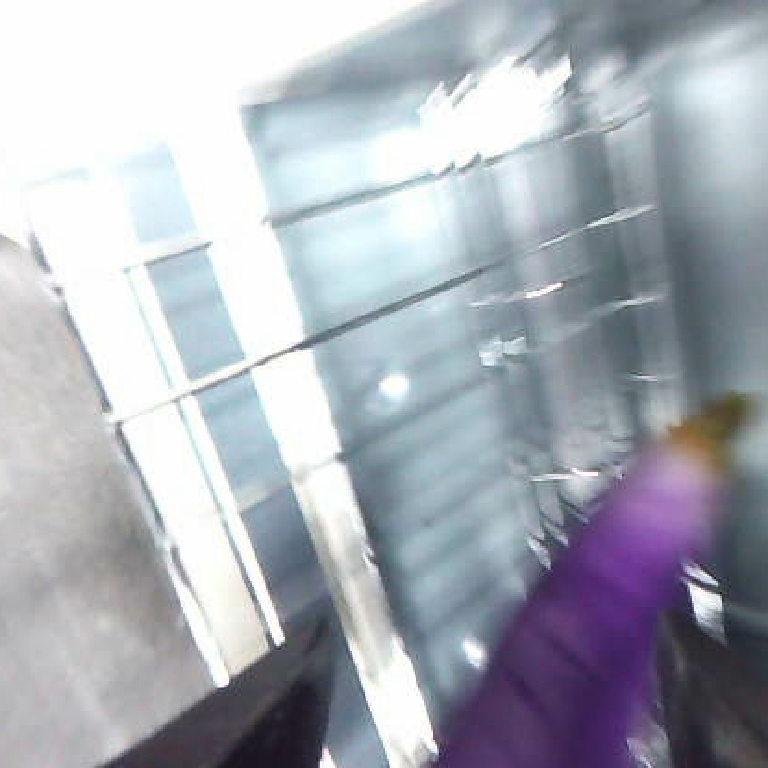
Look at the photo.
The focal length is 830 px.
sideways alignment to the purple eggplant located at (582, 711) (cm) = 2 right
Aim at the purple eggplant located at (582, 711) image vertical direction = down
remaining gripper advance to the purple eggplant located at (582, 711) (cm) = 4
